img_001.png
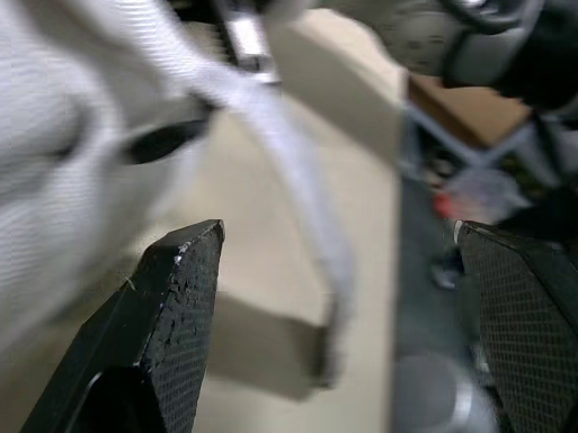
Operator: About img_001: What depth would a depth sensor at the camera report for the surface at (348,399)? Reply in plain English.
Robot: Close to 164 mm.
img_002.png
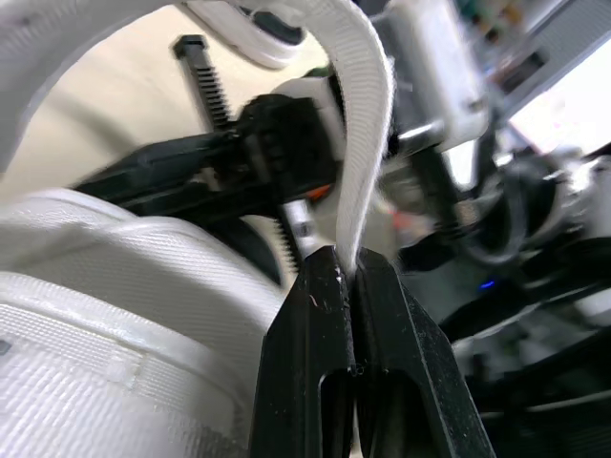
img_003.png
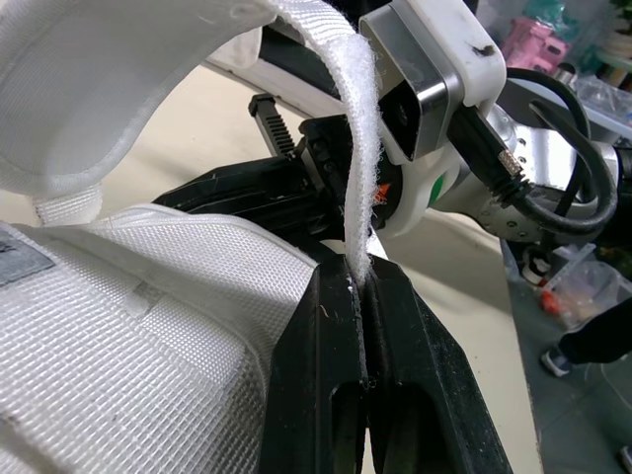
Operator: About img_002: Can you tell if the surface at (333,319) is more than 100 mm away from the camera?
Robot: no
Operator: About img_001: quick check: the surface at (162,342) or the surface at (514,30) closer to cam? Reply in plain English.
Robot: The surface at (162,342) is the nearer one.
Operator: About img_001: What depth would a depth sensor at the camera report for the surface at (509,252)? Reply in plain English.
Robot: Estimated at 80 mm.
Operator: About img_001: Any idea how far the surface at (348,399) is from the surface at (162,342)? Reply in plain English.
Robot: ~116 mm
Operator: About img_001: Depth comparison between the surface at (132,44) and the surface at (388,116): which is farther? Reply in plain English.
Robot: The surface at (388,116), it's more distant.
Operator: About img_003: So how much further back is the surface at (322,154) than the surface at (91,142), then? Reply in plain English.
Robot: The surface at (322,154) is farther by 42 mm.
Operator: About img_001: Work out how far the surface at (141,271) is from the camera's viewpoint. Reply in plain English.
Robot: That's 73 mm.
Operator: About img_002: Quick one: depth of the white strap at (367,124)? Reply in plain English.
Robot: Approximately 75 mm.
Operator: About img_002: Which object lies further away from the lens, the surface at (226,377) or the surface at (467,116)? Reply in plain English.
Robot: It would be the surface at (467,116).
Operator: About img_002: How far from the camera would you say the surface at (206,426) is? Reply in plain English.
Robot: Close to 76 mm.
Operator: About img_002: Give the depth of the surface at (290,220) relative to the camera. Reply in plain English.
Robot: The depth is 150 mm.
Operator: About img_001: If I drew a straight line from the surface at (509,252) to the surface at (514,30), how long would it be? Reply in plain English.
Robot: Looks like 159 mm.
